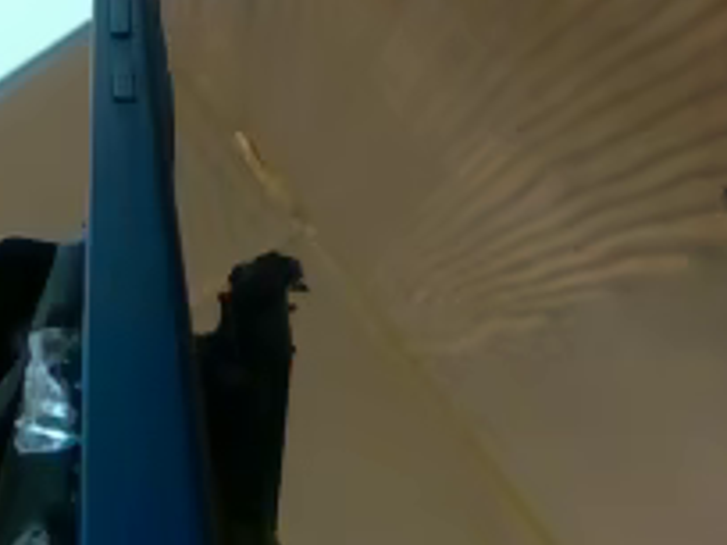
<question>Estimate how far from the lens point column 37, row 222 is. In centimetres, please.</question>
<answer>83.6</answer>
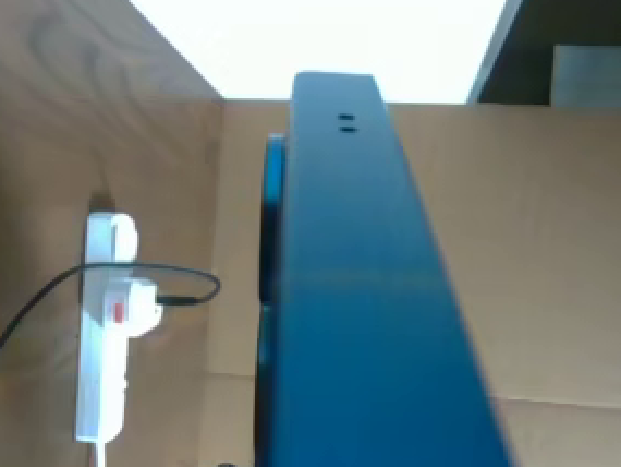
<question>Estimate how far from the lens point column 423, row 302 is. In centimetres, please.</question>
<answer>8.8</answer>
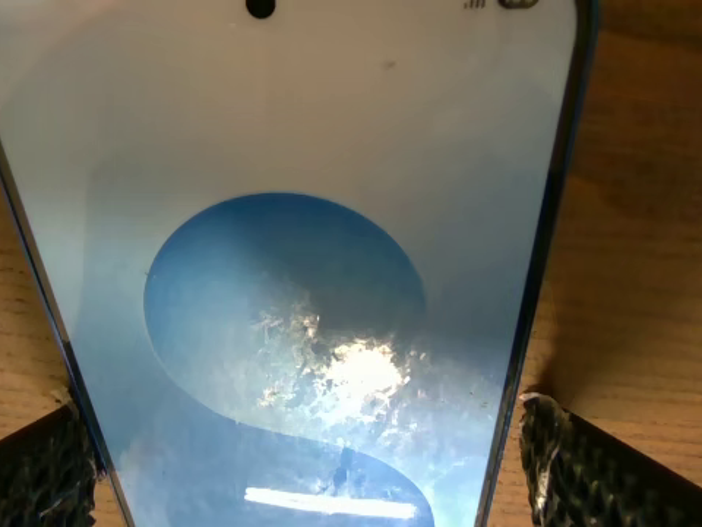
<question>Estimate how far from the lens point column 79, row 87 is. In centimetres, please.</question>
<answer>6.1</answer>
